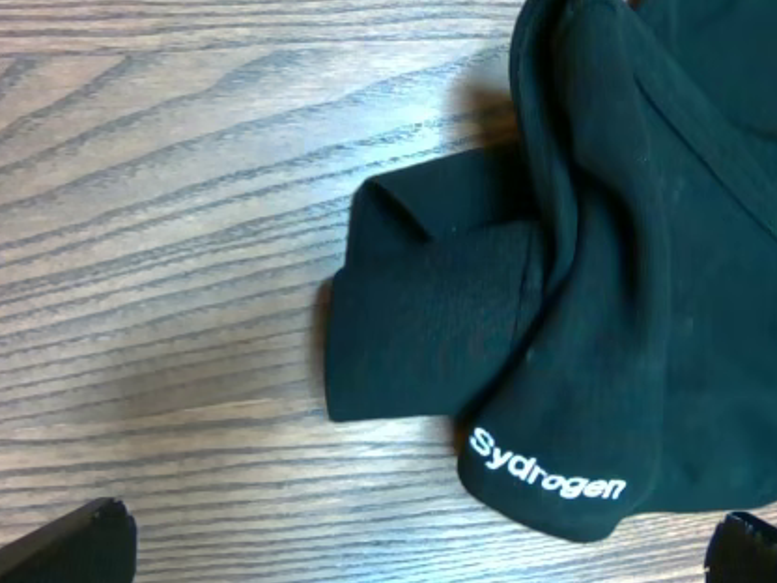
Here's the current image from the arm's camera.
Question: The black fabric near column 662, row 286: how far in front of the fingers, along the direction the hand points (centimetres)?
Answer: About 7.4 centimetres, forward only.

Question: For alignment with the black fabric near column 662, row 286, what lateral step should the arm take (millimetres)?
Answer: 62 millimetres to the right.

